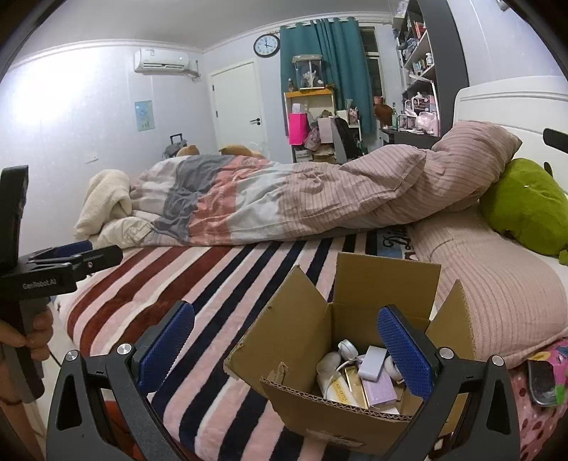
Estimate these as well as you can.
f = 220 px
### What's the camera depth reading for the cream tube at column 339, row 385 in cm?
22.5

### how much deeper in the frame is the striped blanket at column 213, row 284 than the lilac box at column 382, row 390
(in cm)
28.6

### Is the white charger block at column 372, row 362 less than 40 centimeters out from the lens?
yes

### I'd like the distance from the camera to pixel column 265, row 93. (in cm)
259.9

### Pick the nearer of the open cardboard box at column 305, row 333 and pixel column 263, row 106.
open cardboard box at column 305, row 333

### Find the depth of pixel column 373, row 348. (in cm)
25.2

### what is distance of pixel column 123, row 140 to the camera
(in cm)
175.8

